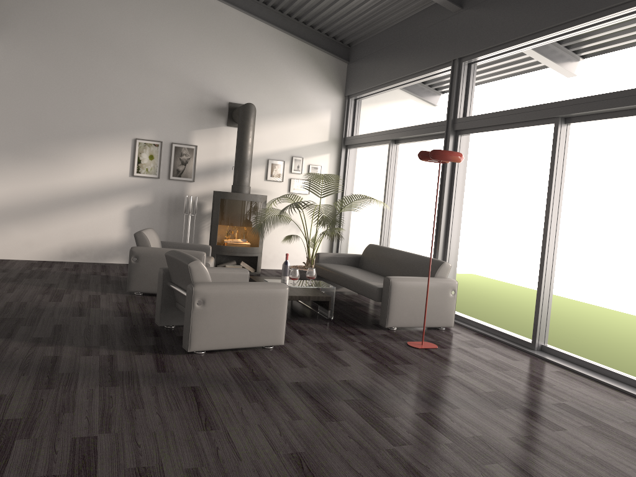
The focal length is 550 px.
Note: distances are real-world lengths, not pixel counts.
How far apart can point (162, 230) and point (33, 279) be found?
234 centimetres

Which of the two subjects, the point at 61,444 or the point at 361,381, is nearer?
the point at 61,444

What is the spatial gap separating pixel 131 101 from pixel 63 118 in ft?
3.23

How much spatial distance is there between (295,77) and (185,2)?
2081 millimetres

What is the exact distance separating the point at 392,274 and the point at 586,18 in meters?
3.36

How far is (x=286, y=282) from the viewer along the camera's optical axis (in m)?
5.84

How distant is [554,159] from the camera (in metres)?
5.13

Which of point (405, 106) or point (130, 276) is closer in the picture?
point (130, 276)

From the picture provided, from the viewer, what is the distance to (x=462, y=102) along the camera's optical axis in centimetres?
654

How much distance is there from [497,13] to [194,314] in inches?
175

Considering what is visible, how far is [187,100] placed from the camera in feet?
28.3

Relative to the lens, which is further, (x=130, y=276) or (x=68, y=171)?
(x=68, y=171)

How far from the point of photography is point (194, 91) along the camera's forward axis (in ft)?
28.4

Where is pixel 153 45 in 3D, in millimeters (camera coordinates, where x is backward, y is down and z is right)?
(-8385, -2614, -2503)

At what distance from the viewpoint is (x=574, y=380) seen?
174 inches

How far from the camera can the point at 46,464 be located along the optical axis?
2.41m

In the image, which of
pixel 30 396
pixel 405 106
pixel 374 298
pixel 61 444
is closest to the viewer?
pixel 61 444

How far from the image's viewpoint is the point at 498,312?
7.13 meters

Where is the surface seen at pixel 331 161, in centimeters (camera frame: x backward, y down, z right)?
(-958, -98, 24)

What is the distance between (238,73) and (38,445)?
282 inches

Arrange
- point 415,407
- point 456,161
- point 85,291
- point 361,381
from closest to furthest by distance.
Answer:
point 415,407 → point 361,381 → point 456,161 → point 85,291

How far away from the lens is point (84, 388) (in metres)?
3.32

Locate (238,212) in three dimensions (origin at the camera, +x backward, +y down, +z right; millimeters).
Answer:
(-8288, -67, -1202)
